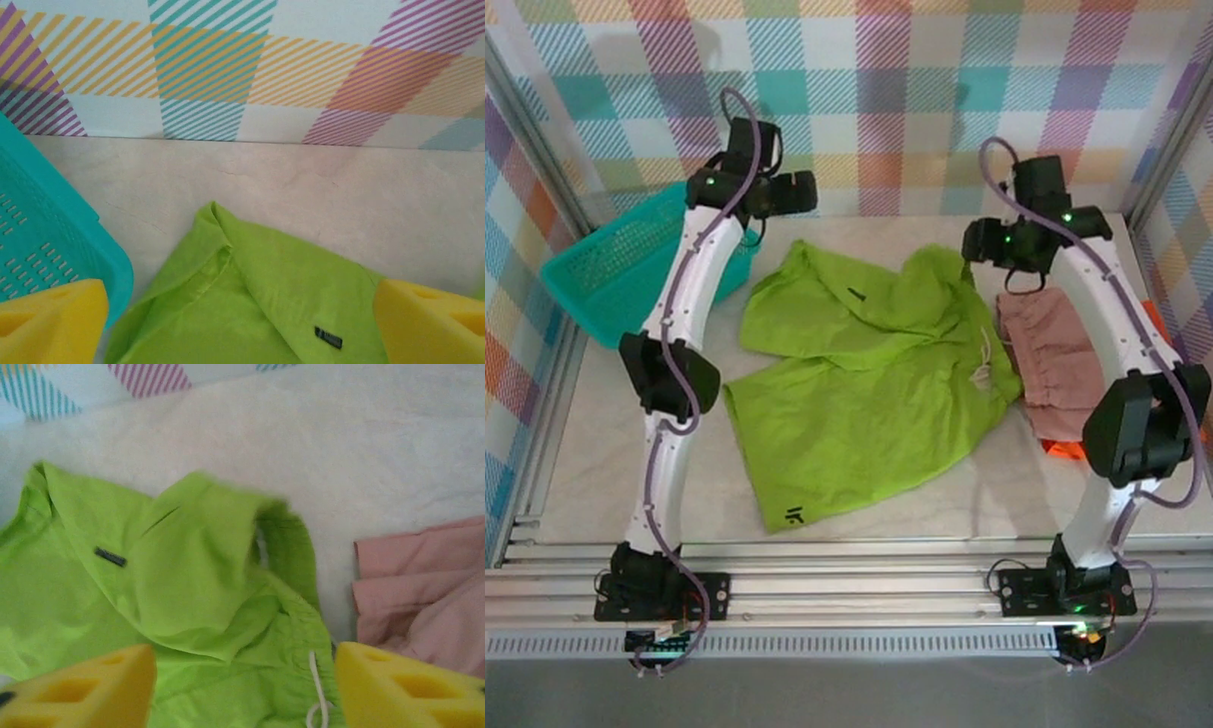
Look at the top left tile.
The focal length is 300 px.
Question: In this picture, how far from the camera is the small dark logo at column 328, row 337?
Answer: Approximately 30 cm

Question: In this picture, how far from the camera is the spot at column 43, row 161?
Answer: Approximately 22 cm

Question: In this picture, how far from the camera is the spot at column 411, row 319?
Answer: Approximately 8 cm

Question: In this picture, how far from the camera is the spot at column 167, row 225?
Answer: Approximately 33 cm

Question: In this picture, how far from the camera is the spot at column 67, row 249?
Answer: Approximately 29 cm

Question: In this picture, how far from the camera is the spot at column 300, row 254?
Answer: Approximately 32 cm

